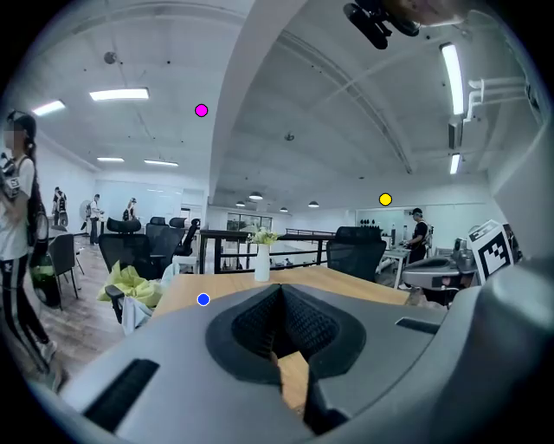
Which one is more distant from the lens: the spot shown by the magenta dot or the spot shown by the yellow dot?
the spot shown by the yellow dot
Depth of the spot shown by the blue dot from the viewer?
approximately 18.6 inches
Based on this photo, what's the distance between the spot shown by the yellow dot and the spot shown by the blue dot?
approximately 244.7 inches
